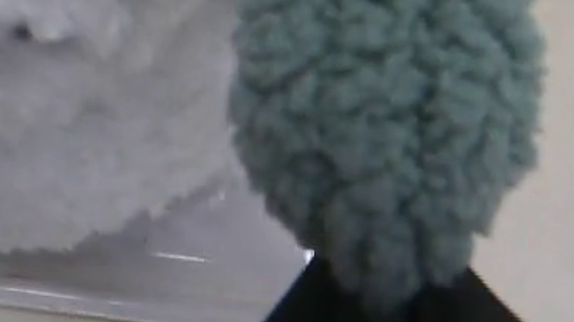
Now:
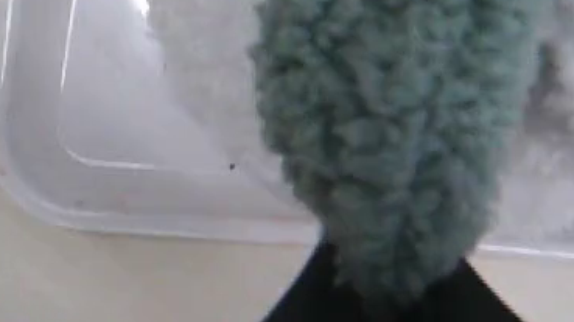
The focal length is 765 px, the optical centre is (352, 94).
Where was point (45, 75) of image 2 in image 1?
out of view
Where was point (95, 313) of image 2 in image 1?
out of view
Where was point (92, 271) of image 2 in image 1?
out of view
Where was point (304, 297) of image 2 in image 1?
on the gripper
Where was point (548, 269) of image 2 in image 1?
out of view
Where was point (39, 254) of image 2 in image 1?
out of view
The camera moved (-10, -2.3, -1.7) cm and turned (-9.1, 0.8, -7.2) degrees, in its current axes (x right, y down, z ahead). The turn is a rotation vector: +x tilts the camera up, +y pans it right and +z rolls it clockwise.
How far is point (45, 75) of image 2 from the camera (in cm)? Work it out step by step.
In image 1: out of view, so can't triangulate
Estimated depth: about 23.8 cm
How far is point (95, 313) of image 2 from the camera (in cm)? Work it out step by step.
In image 1: out of view, so can't triangulate
Estimated depth: about 23.7 cm
